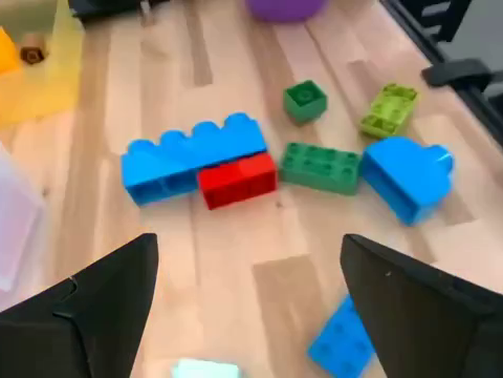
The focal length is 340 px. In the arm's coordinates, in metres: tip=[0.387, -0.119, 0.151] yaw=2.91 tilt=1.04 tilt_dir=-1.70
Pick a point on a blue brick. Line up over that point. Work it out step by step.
Blue brick: pixel (342, 350)
Where the gripper would land: (277, 361)
Gap right in the image ~ 0.042 m
Gap up in the image ~ 0.003 m
Image right, in the arm's axes = (cos(yaw), sin(yaw)) = (cos(2.91), sin(2.91)) = (-0.973, 0.230)
Image up, in the arm's axes = (-sin(yaw), cos(yaw)) = (-0.230, -0.973)
Move = gap right * image right + gap up * image up = 0.042 * (-0.973, 0.230) + 0.003 * (-0.230, -0.973) = (-0.042, 0.007) m
New position = tip + move = (0.387, -0.119) + (-0.042, 0.007) = (0.345, -0.112) m
Length of the move = sqrt((-0.042)**2 + 0.007**2) = 0.043 m
Lined up to begin with (within 0.02 m)? 0.043 >= 0.02, so no
